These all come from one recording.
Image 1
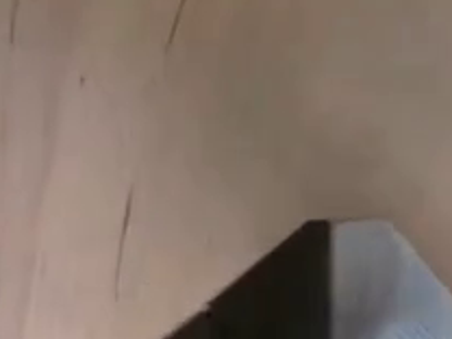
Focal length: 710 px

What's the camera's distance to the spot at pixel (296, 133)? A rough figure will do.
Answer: 118 millimetres
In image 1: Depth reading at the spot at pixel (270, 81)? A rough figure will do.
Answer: 113 millimetres
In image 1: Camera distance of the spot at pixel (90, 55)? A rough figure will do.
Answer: 113 millimetres
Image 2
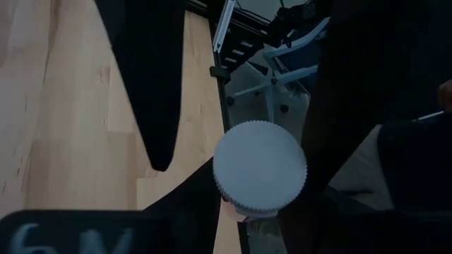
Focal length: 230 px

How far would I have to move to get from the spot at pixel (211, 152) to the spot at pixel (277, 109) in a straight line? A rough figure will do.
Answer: 1731 millimetres
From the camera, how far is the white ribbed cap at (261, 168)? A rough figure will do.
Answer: 69 millimetres
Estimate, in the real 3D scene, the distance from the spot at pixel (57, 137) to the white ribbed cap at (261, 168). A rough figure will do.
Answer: 372 millimetres
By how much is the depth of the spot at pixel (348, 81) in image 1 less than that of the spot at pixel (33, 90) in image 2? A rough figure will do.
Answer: 226 millimetres
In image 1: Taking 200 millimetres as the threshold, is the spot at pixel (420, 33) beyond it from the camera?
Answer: no
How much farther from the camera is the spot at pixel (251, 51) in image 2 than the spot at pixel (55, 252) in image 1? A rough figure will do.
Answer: 646 millimetres
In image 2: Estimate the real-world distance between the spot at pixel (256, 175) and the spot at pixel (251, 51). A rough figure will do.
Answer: 770 millimetres
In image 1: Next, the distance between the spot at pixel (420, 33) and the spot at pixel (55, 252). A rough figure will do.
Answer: 76 millimetres
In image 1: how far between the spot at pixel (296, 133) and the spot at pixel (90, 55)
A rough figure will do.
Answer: 35 millimetres
